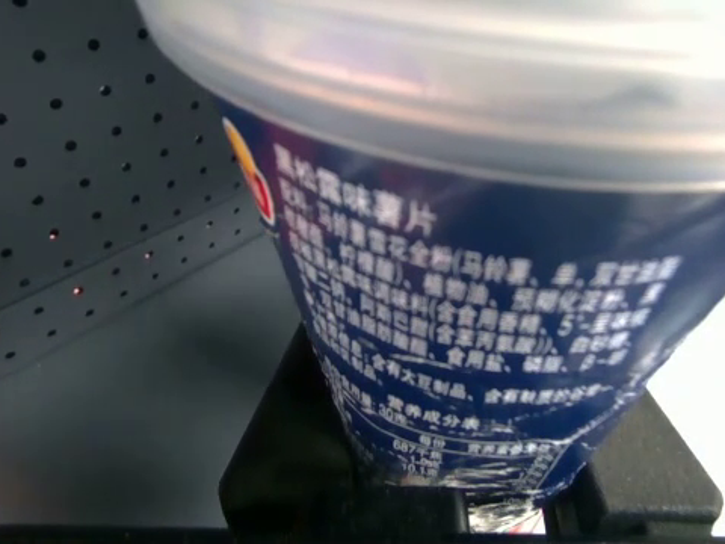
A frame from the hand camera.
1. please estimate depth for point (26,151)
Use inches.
10.2 in
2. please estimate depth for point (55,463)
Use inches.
12.7 in
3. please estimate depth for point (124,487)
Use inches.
12.8 in
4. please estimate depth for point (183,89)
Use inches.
11.9 in
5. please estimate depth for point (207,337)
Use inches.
15.3 in
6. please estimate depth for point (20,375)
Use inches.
13.4 in
